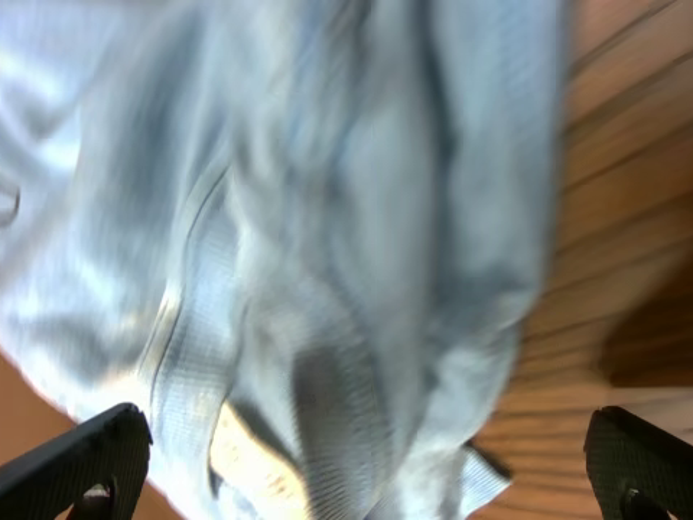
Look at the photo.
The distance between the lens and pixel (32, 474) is 0.066 meters.
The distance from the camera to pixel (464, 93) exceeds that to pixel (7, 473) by 0.021 meters.
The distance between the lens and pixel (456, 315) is 0.111 meters.
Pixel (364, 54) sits 0.094 meters from the camera.
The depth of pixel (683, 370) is 0.088 meters.
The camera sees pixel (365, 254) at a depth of 0.112 meters.
